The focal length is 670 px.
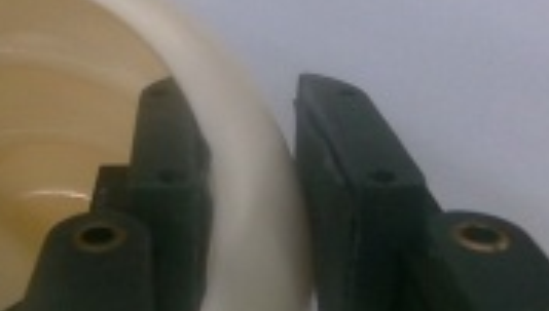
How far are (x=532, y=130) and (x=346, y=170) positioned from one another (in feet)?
0.52

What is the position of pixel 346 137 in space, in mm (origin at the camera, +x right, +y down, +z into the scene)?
(9, -2, 85)

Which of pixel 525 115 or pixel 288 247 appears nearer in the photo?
pixel 288 247

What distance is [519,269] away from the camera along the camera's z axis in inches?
2.71

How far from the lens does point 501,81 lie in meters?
0.23

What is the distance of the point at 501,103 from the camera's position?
223 millimetres

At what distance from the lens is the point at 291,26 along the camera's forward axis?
0.23m

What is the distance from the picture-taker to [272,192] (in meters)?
0.09

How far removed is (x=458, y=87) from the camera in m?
0.23

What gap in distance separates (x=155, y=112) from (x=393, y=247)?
0.123ft

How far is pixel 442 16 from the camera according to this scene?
239 millimetres

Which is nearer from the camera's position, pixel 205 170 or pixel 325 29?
pixel 205 170

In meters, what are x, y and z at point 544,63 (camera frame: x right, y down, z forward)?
(0.088, -0.031, 0.232)

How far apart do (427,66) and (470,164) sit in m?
0.04

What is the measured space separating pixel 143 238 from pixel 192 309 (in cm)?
1.3

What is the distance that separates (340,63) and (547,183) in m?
0.07

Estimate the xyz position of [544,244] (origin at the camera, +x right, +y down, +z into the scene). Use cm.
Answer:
(7.4, 2.4, 20.0)

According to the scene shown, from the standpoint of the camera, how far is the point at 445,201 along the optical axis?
204 millimetres

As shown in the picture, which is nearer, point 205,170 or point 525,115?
point 205,170

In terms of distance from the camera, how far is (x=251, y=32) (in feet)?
0.75

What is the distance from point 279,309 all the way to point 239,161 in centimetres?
1.9
